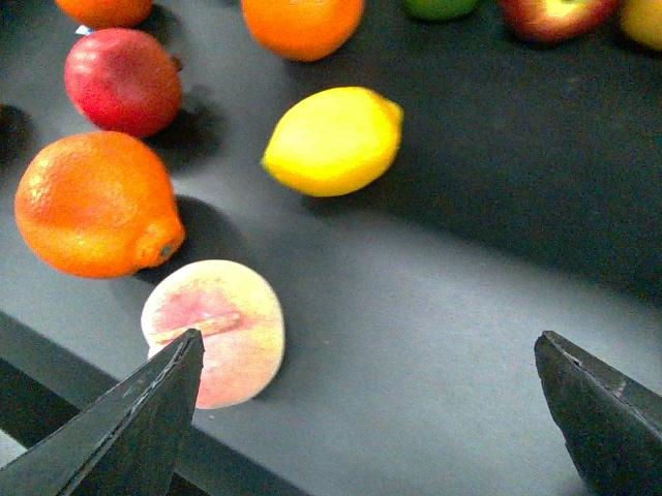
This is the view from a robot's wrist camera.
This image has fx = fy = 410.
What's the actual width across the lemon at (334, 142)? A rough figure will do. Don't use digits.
seventy-two millimetres
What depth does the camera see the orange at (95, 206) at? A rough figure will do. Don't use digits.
two hundred twenty-six millimetres
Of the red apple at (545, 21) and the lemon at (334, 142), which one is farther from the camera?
the red apple
